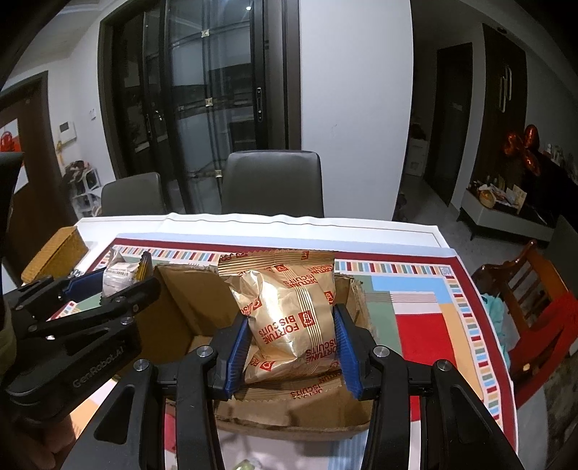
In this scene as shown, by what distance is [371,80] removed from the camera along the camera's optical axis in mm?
851

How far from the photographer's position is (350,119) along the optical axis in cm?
101.1

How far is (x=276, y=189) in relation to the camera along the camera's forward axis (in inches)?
31.40

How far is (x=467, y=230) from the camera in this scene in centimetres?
183.3

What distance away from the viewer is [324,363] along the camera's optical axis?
90 millimetres

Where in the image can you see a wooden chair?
[530, 286]

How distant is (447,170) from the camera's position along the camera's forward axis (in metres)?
2.207

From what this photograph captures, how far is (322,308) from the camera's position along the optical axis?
0.318ft

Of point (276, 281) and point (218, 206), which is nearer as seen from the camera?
point (276, 281)

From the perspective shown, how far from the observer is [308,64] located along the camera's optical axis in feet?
2.784

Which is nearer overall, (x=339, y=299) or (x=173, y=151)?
(x=339, y=299)

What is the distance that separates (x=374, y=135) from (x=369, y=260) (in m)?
0.914

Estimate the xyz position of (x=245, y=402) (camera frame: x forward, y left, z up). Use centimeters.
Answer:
(23.3, 6.1, -19.7)

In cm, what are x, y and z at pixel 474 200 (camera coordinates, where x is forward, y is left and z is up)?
(158.4, -176.4, 46.5)

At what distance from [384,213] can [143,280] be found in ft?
4.637

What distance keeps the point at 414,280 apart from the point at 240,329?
0.419m

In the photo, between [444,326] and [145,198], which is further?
[145,198]

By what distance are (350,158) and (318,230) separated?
80.6 cm
